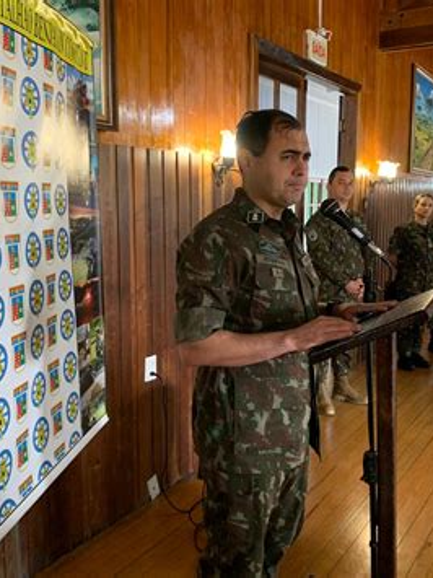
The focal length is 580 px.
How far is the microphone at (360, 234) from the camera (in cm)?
203.1
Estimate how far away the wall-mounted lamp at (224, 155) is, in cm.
296.1
